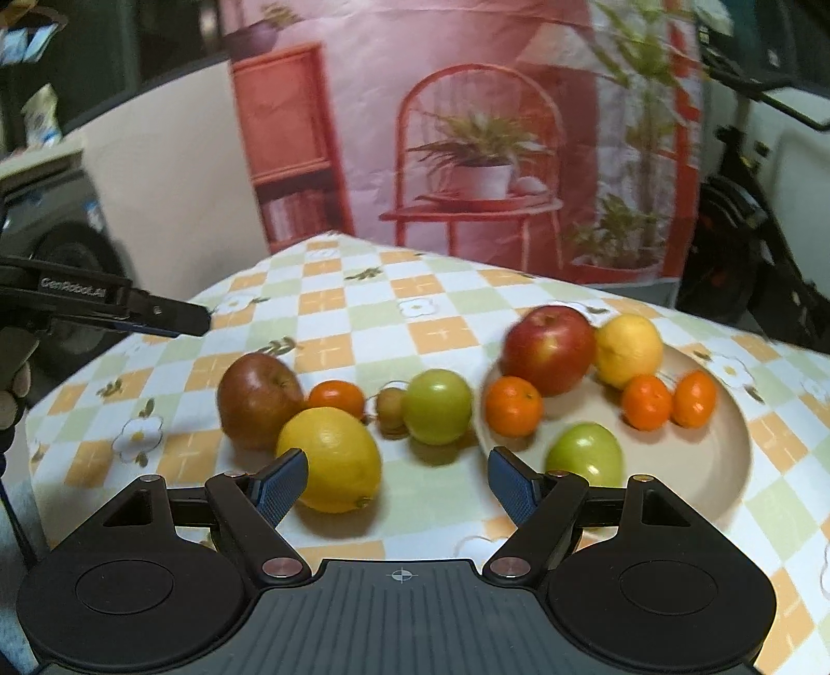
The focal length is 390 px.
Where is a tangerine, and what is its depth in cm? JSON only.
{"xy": [514, 406], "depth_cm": 22.0}
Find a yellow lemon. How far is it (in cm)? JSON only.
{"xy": [344, 455], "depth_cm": 18.7}
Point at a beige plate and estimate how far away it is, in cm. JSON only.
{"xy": [707, 462], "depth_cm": 18.6}
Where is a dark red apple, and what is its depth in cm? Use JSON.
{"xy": [549, 350], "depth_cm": 22.6}
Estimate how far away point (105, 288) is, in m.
0.141
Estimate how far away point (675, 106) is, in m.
0.675
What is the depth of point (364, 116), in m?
0.706
